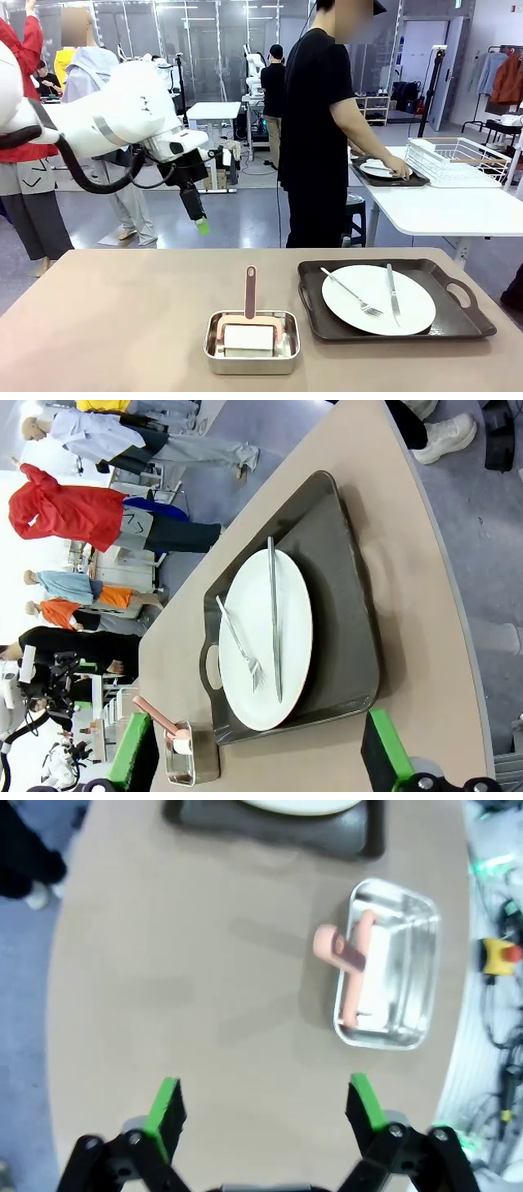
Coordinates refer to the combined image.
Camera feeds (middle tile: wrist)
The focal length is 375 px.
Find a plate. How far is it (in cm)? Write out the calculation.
Location: (267, 642)
Opposite edges: (266, 550), (266, 729)
Size in pixels = 729 - 550 = 179 px
Physical size ≈ 25.2 cm
Depth = focal length × physical size / size in pixels = 375 × 25.2 / 179 = 52.8 cm
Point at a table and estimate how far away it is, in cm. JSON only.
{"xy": [422, 553], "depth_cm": 33.3}
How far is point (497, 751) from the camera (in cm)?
91.8
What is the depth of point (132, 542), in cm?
226.0
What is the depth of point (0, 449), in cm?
316.8
